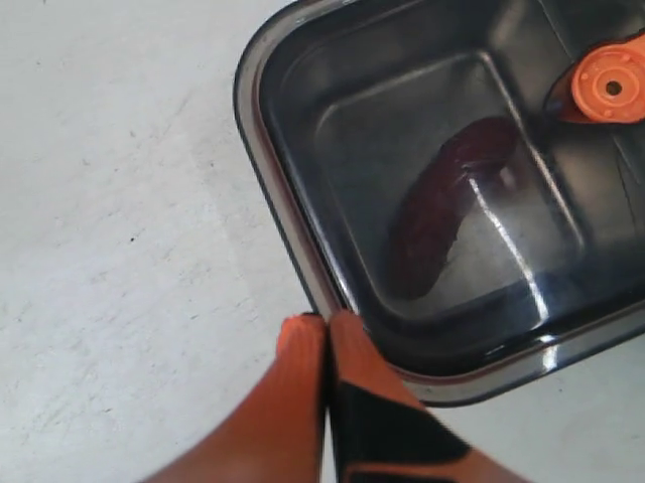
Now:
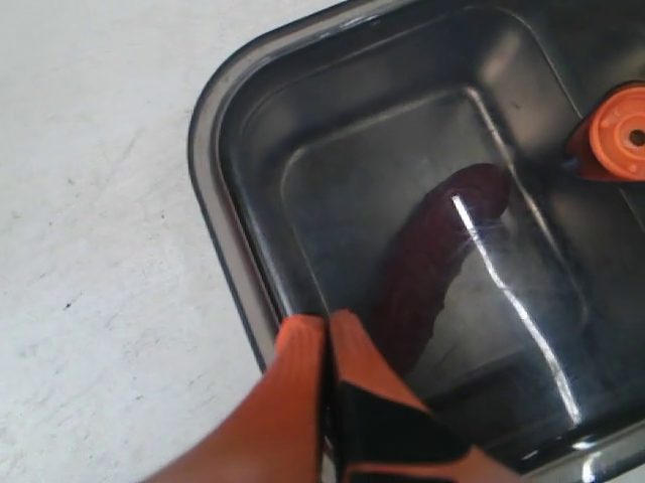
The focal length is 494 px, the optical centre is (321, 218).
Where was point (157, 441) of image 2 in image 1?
[210, 353]
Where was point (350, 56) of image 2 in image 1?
[379, 18]
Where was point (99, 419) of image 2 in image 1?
[160, 334]
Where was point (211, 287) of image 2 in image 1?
[254, 225]
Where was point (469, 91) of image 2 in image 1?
[481, 54]
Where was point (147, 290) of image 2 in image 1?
[199, 227]
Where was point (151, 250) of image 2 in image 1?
[202, 193]
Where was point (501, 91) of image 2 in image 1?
[510, 53]
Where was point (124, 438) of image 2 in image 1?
[181, 350]
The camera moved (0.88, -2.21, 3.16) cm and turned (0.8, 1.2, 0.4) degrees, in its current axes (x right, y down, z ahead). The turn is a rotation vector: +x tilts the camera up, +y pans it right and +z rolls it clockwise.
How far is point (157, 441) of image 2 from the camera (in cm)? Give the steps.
Match in image 1: (210, 353)
Lens distortion: small
Without the rotation = (210, 353) rotated by (-0.8, -1.2, -0.4) degrees = (200, 362)
Disparity in y = 362 - 441 = -79 px
Pixels from centre = 362 - 218 = 144 px
Depth = (focal length * move down - pixels from centre * move ahead) / disparity = (494 * (-2.21) - 144 * 3.16) / (-79) = (-1091.74 - 455.04) / (-79) = -1546.78 / (-79) = 19.6 cm
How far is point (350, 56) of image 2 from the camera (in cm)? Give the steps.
Match in image 1: (379, 18)
Lens distortion: small
Without the rotation = (379, 18) rotated by (-0.8, -1.2, -0.4) degrees = (367, 26)
Disparity in y = 26 - 56 = -30 px
Pixels from centre = 26 - 218 = -192 px
Depth = (focal length * move down - pixels from centre * move ahead) / disparity = (494 * (-2.21) - (-192) * 3.16) / (-30) = (-1091.74 - (-606.72)) / (-30) = -485.02 / (-30) = 16.2 cm
